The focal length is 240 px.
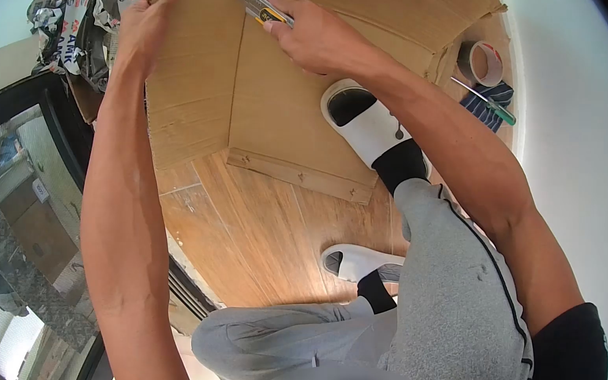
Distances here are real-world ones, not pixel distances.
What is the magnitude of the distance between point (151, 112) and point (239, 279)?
0.584 meters

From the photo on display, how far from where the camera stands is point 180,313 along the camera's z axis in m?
1.189

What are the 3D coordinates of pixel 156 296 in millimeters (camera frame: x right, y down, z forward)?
(-123, 88, 159)

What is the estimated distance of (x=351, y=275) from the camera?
1.925 ft

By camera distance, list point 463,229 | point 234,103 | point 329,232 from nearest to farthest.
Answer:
point 463,229 → point 234,103 → point 329,232

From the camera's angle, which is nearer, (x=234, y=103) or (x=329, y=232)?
(x=234, y=103)

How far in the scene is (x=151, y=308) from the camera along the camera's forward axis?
14.9 centimetres

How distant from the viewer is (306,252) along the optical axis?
617 mm

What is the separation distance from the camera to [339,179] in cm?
48.4

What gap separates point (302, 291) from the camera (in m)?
0.714

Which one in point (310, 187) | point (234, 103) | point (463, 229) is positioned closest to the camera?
point (463, 229)

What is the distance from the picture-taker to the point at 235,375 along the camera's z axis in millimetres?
308

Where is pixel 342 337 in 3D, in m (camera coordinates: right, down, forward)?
(0.070, 0.246, 0.348)

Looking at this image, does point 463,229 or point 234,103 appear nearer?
point 463,229

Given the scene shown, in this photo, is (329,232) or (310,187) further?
(329,232)

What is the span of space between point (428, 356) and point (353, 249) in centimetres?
45.6

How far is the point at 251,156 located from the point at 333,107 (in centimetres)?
19.2

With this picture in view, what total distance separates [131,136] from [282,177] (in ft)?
1.081

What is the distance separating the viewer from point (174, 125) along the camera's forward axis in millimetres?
339

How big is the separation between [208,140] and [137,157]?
24.4cm

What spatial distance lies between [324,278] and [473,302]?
0.594 m

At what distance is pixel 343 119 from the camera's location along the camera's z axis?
382mm

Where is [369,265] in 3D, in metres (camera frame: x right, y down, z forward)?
(0.158, 0.177, 0.543)
